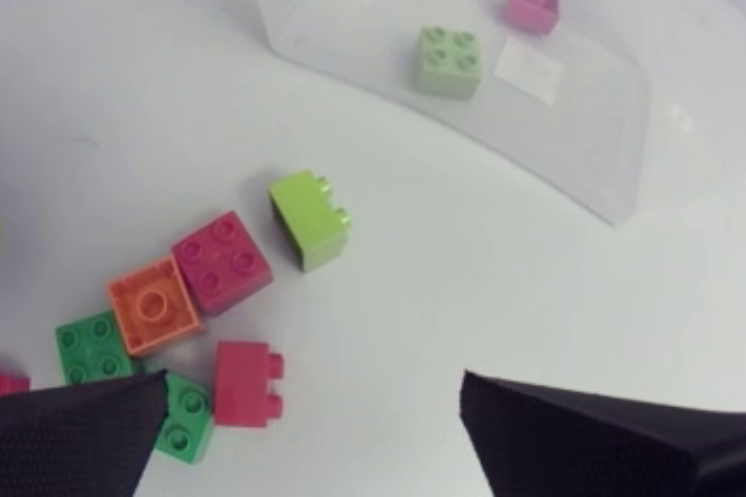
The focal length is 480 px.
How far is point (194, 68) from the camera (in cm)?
24.3
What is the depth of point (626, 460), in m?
0.047
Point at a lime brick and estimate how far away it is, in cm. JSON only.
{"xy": [310, 217], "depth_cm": 18.7}
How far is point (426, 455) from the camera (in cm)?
19.2
